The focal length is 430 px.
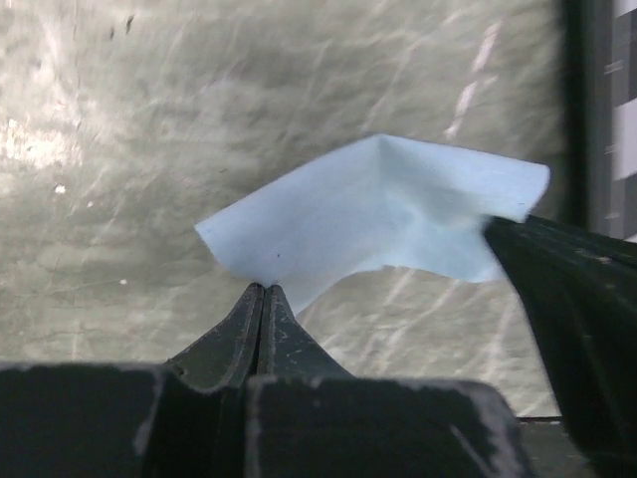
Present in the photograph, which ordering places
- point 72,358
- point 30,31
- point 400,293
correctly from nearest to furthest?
point 30,31 < point 72,358 < point 400,293

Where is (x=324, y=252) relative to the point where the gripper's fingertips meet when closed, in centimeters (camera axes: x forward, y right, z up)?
(1.8, 2.0, 1.3)

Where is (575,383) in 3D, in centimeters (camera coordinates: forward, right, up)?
(14.1, 8.1, -4.6)

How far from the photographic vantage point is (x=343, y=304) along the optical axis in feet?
0.70

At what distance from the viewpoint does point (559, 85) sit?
0.640 feet

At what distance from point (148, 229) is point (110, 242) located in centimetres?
1.5

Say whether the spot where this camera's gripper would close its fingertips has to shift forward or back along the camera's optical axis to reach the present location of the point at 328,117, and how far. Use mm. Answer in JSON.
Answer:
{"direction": "forward", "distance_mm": 20}

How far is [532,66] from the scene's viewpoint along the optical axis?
18.7cm

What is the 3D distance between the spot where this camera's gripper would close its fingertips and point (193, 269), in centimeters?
4.7

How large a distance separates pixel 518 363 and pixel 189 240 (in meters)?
0.22

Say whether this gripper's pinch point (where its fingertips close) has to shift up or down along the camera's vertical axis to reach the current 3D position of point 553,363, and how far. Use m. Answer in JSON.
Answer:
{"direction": "down", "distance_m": 0.023}

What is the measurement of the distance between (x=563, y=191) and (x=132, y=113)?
0.20 meters

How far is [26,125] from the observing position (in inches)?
5.34

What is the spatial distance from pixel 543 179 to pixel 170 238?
5.54 inches

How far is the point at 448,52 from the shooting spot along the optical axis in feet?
0.56

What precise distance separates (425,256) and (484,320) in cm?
8.6

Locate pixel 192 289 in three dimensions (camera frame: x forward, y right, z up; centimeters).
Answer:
(18.3, -5.5, -2.2)

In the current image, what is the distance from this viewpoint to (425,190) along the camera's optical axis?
172 millimetres

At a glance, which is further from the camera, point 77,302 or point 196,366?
point 77,302

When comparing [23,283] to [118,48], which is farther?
[23,283]

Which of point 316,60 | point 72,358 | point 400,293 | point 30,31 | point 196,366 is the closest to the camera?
point 196,366

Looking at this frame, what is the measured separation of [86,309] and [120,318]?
0.01m

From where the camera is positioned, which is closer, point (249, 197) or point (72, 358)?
point (249, 197)

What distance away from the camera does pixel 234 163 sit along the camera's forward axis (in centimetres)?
16.4

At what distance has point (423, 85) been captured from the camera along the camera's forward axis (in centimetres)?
17.5

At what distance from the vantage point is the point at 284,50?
152mm

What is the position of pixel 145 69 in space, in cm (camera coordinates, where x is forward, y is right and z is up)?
(14.0, -5.8, 5.7)
